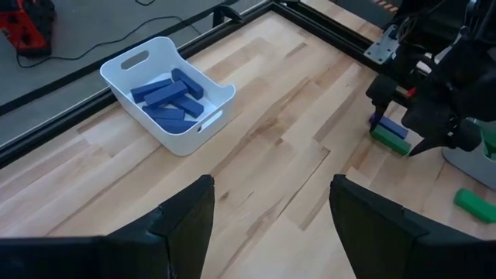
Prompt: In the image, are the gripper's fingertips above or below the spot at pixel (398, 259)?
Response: In the image, the gripper's fingertips are above the spot at pixel (398, 259).

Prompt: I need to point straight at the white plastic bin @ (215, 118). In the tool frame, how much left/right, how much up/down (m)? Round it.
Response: The gripper should go 0.07 metres to the left and 0.05 metres down.

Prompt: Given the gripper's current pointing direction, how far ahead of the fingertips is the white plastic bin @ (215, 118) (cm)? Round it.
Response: 31 centimetres from the fingertips.

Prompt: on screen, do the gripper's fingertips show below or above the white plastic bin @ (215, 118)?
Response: In the picture, the gripper's fingertips are below the white plastic bin @ (215, 118).

